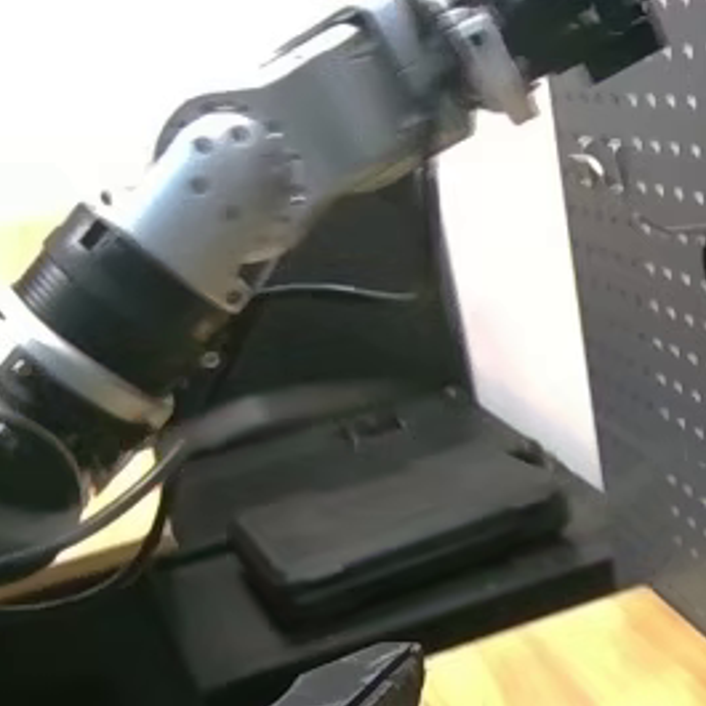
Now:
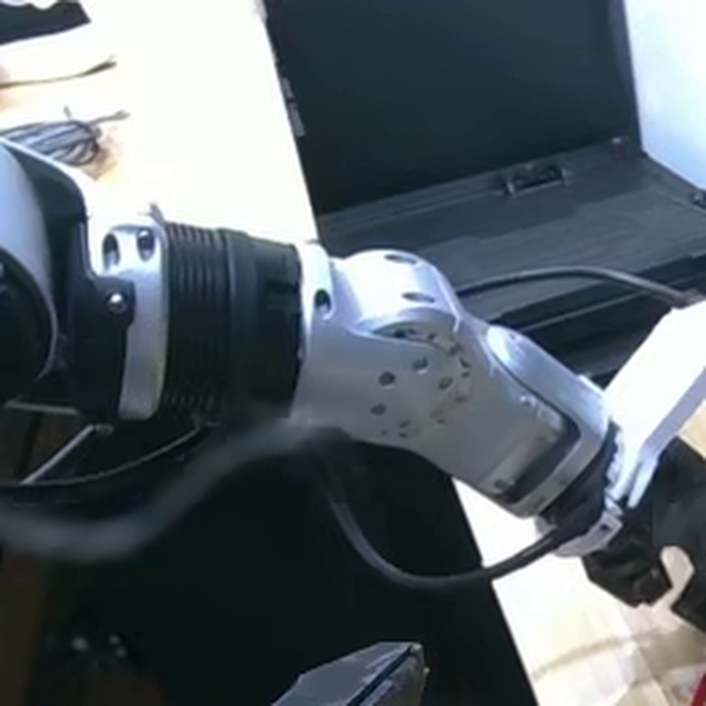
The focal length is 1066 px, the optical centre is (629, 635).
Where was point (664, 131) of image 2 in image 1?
[493, 382]
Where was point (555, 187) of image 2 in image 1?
[396, 436]
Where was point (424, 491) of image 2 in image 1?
out of view
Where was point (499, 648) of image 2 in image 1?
out of view
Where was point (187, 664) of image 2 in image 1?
out of view
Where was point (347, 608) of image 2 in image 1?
out of view
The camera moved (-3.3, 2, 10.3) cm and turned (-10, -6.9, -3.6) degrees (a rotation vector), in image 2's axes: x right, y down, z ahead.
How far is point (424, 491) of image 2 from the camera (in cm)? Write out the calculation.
Match in image 1: out of view, so can't triangulate
Estimated depth ≈ 95.1 cm
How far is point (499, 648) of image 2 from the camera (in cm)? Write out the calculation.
Match in image 1: out of view, so can't triangulate
Estimated depth ≈ 109.3 cm
